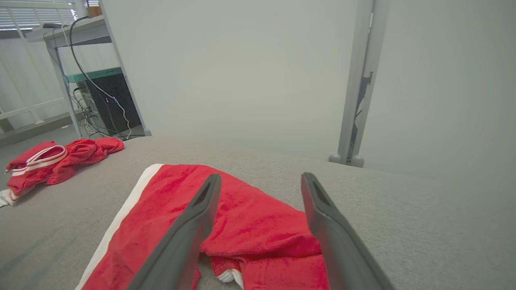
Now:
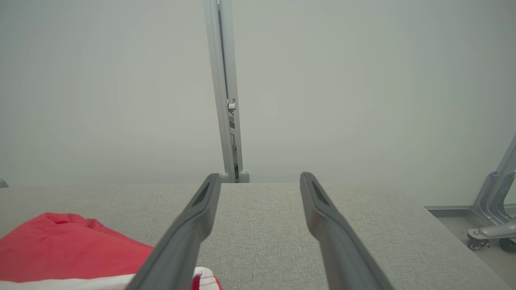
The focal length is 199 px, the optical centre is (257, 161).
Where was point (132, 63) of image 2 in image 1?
[269, 29]
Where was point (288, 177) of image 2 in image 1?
[414, 172]
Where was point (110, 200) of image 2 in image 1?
[249, 161]
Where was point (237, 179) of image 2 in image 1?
[348, 162]
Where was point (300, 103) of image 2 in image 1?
[462, 83]
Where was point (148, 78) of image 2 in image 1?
[281, 45]
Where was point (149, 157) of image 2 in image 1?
[264, 126]
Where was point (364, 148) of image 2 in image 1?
out of view
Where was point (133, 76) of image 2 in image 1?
[267, 44]
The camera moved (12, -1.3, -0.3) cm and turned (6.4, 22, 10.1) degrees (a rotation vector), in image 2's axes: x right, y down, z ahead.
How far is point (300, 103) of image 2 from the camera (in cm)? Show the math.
Match in image 1: (462, 83)
Lens distortion: too large to triangulate
Depth by eye ≈ 63.4 cm
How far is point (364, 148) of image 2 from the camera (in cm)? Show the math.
Match in image 1: out of view, so can't triangulate
Depth by eye ≈ 68.8 cm
